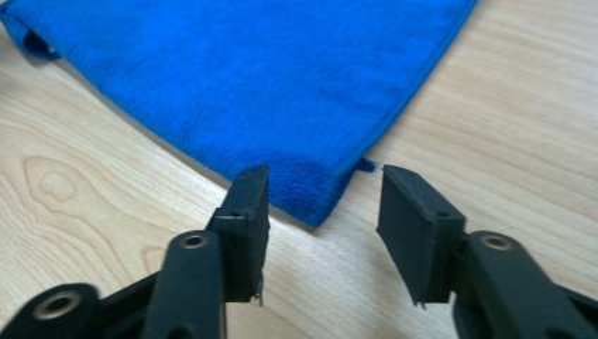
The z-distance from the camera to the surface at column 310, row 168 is 135 mm.
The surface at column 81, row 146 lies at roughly 167 mm from the camera.
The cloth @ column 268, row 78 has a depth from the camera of 174 mm.
